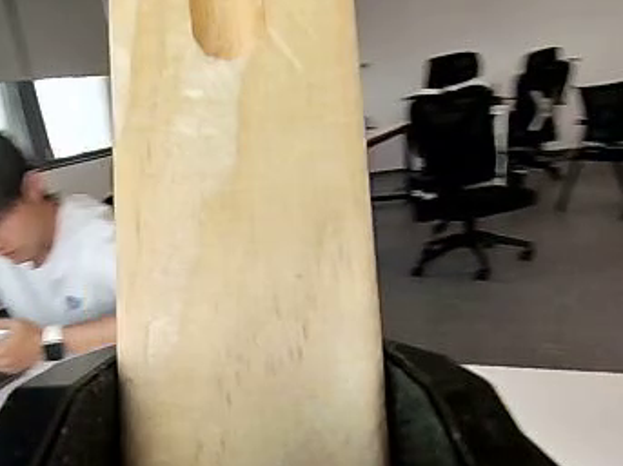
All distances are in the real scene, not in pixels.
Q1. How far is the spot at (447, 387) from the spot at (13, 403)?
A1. 5.6 cm

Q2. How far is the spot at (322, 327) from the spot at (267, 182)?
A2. 2.2 cm

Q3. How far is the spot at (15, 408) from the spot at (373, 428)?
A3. 4.8 cm

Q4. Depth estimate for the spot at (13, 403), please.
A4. 6.5 cm

